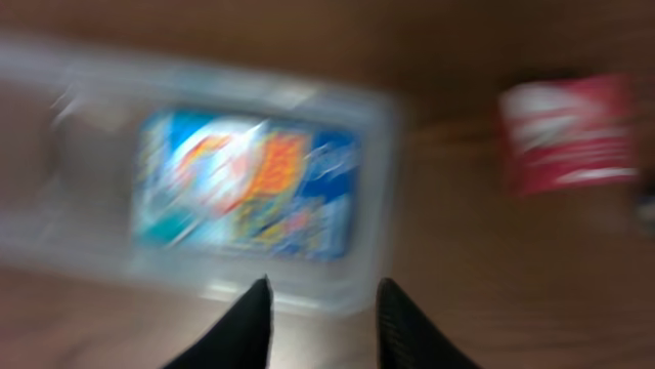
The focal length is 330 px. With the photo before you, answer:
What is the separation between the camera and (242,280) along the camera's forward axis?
0.297 metres

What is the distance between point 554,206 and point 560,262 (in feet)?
0.160

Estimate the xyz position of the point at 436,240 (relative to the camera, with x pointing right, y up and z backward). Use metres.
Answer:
(0.098, -0.050, -0.290)

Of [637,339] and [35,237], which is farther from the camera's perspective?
[35,237]

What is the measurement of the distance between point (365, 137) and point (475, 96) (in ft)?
0.337

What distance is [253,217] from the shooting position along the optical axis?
0.278 metres

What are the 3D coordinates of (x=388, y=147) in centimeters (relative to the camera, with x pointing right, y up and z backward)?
(5.6, 3.2, -29.4)

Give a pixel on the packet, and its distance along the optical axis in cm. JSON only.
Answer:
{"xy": [246, 185], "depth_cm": 27.5}

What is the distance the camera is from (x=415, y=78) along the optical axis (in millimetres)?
294

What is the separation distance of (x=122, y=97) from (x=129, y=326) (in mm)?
210

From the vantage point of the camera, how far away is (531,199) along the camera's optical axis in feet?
0.940

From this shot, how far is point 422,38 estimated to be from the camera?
0.965ft

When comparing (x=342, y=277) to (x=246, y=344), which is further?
(x=342, y=277)

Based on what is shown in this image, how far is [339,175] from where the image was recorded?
28.4 centimetres

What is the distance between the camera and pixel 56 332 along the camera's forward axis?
30.4cm

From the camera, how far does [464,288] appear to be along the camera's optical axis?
0.288 m

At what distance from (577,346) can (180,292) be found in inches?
13.80
